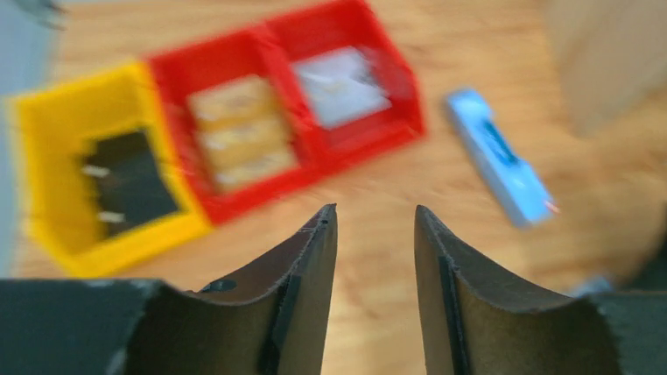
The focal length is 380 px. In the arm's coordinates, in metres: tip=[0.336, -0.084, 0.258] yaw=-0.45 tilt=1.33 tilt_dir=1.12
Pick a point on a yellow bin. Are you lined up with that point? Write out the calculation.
Yellow bin: pixel (99, 107)
Where the gripper would land, going straight down: (362, 292)
Offset right in the image ≈ -0.274 m
Offset up in the image ≈ 0.167 m
Image right, in the arm's axes = (cos(yaw), sin(yaw)) = (cos(-0.45), sin(-0.45)) = (0.900, -0.435)
Image up, in the arm's axes = (-sin(yaw), cos(yaw)) = (0.435, 0.900)
Move = offset right × image right + offset up × image up = -0.274 × (0.900, -0.435) + 0.167 × (0.435, 0.900) = (-0.174, 0.269) m
New position = tip + move = (0.336, -0.084) + (-0.174, 0.269) = (0.162, 0.185) m
Distance to move = √((-0.174)² + 0.269²) = 0.320 m
Lined up (within 0.02 m)? 0.320 ≥ 0.02, so no
